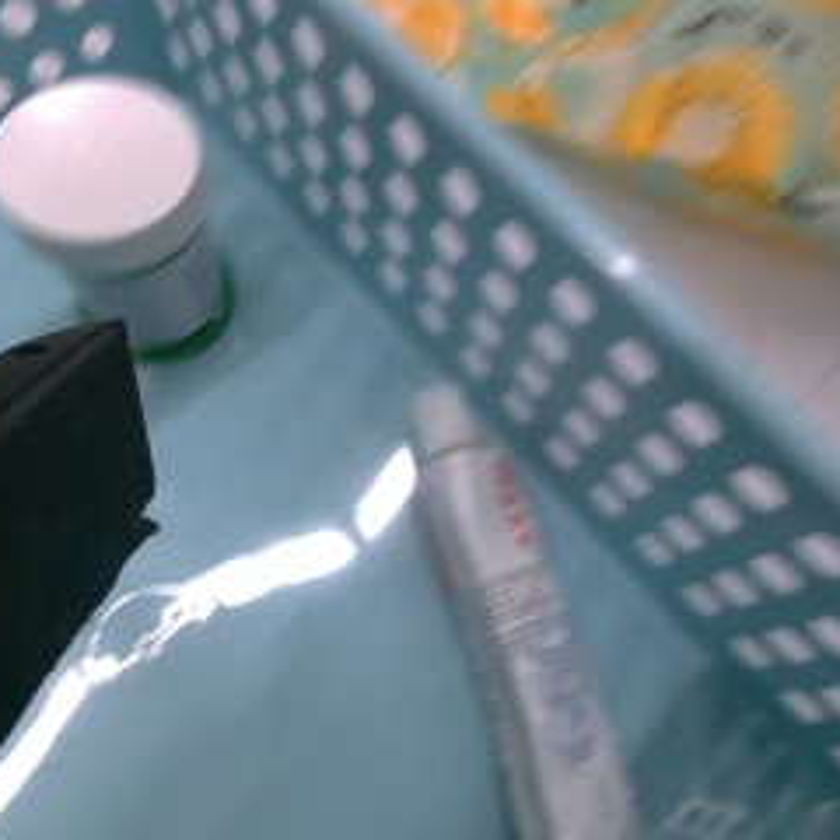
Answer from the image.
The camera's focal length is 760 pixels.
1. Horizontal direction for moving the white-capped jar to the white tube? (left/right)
Right.
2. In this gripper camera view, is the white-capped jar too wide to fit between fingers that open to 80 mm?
No.
